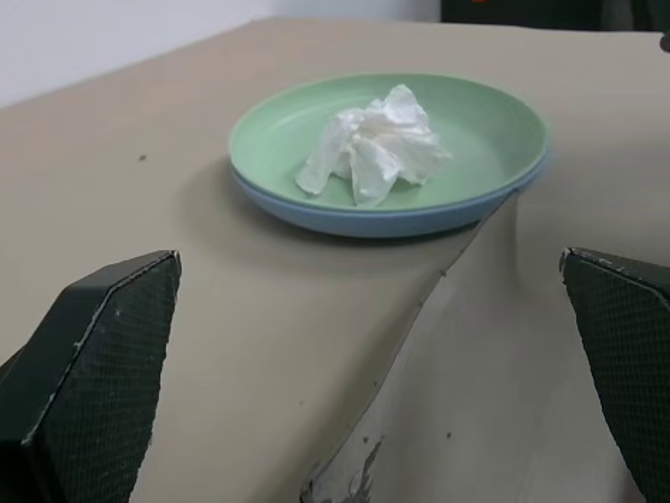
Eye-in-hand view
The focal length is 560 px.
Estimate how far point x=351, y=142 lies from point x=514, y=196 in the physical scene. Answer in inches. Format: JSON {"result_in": 3.9}
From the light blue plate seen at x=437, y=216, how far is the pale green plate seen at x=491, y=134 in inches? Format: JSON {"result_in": 4.5}
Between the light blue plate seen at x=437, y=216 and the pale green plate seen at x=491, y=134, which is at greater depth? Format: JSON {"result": "pale green plate"}
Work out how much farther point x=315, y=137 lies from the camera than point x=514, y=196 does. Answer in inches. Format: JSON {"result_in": 4.0}
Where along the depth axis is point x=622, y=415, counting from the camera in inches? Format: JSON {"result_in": 3.3}
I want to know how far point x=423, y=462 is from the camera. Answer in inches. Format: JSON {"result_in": 6.4}
